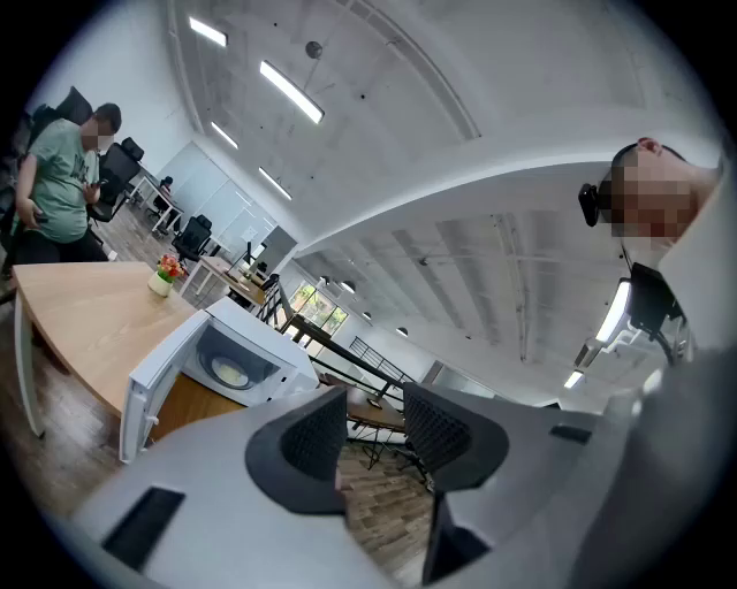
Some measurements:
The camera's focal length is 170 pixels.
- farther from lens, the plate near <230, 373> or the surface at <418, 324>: surface at <418, 324>
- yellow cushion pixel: Can't see any yellow cushion
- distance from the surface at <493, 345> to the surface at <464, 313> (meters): 1.79
